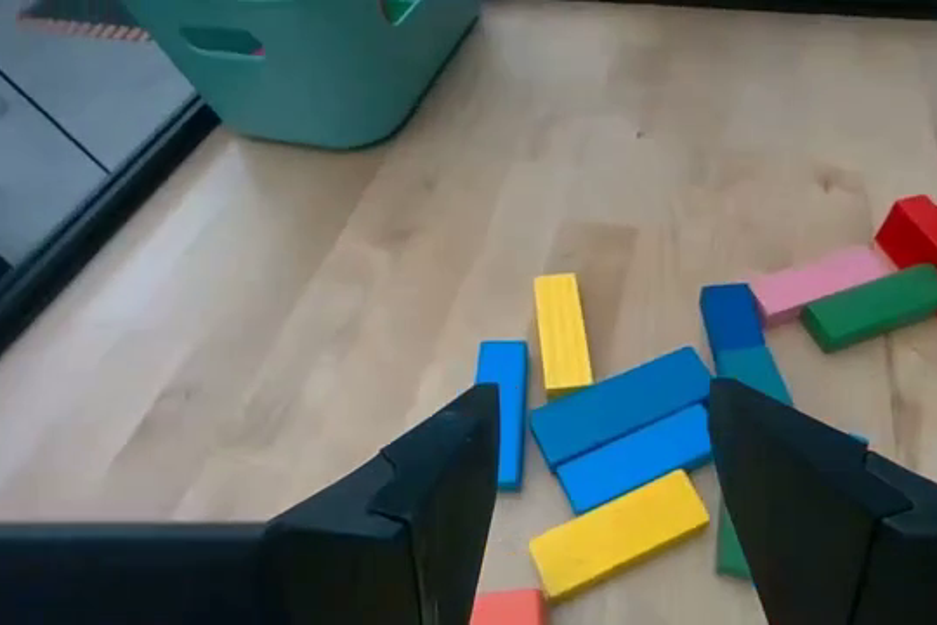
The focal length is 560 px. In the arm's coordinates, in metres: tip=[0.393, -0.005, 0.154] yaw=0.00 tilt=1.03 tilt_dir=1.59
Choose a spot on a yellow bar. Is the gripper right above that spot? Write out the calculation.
Yellow bar: at (618, 535)
Where the gripper would land: (588, 602)
Gap right in the image: about 0.013 m
Gap up in the image: about 0.022 m
Image right, in the arm's axes = (cos(yaw), sin(yaw)) = (cos(0.00), sin(0.00)) = (1.000, 0.000)
Image up, in the arm's axes = (-sin(yaw), cos(yaw)) = (0.000, 1.000)
Move = gap right * image right + gap up * image up = 0.013 * (1.000, 0.000) + 0.022 * (0.000, 1.000) = (0.013, 0.022) m
New position = tip + move = (0.393, -0.005) + (0.013, 0.022) = (0.406, 0.017) m
Length of the move = sqrt(0.013^2 + 0.022^2) = 0.026 m
Lined up (within 0.02 m)? 0.026 >= 0.02, so no
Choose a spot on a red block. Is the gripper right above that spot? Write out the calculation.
Red block: at (927, 233)
Where the gripper would land: (588, 602)
Gap right in the image: about 0.186 m
Gap up in the image: about 0.165 m
Image right, in the arm's axes = (cos(yaw), sin(yaw)) = (cos(0.00), sin(0.00)) = (1.000, 0.000)
Image up, in the arm's axes = (-sin(yaw), cos(yaw)) = (0.000, 1.000)
Move = gap right * image right + gap up * image up = 0.186 * (1.000, 0.000) + 0.165 * (0.000, 1.000) = (0.186, 0.165) m
New position = tip + move = (0.393, -0.005) + (0.186, 0.165) = (0.579, 0.160) m
Length of the move = sqrt(0.186^2 + 0.165^2) = 0.249 m
Lined up (within 0.02 m)? 0.249 >= 0.02, so no
